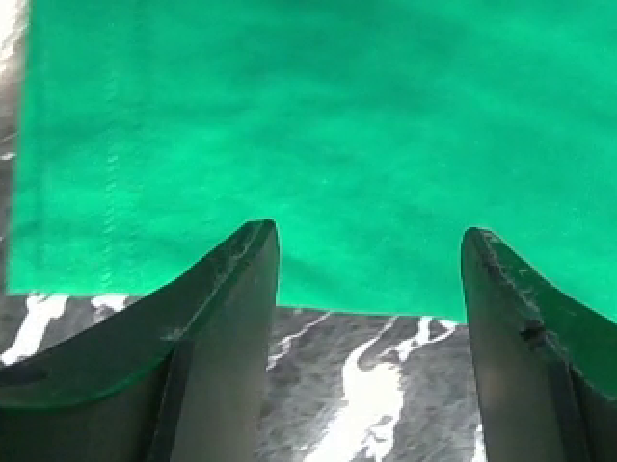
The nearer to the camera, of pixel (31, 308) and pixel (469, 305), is pixel (469, 305).
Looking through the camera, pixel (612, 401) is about 2.5 inches away.
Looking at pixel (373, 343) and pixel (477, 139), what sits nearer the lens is pixel (477, 139).
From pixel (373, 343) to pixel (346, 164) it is 2.6 inches.
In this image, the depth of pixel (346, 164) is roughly 7.3 inches.
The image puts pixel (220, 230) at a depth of 7.5 inches.
